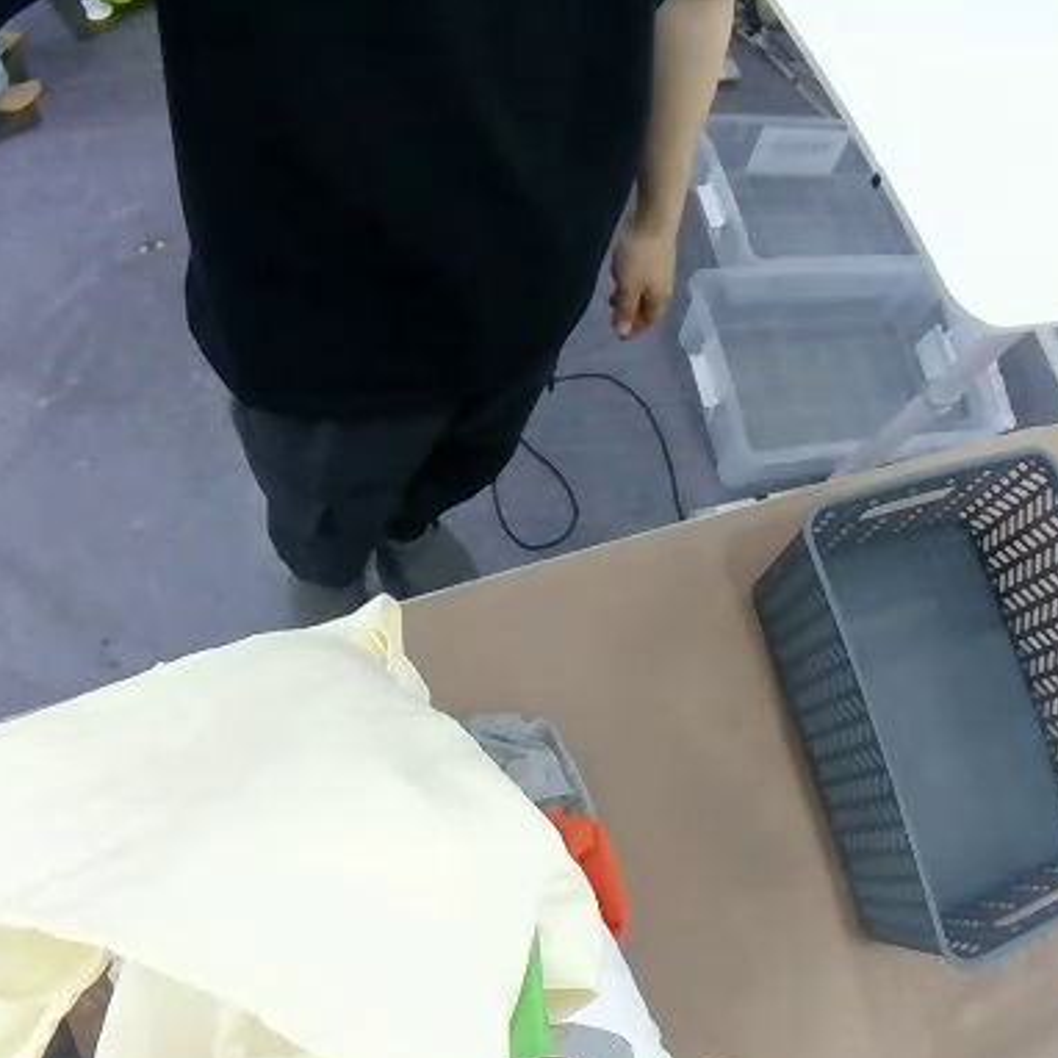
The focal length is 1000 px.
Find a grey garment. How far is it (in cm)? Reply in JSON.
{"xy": [560, 779], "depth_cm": 63.5}
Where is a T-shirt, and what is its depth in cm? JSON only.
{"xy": [405, 162], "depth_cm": 50.0}
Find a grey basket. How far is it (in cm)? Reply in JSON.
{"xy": [934, 613], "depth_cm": 70.5}
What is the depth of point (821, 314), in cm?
171.0
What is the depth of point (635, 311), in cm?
88.3
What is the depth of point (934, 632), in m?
0.702
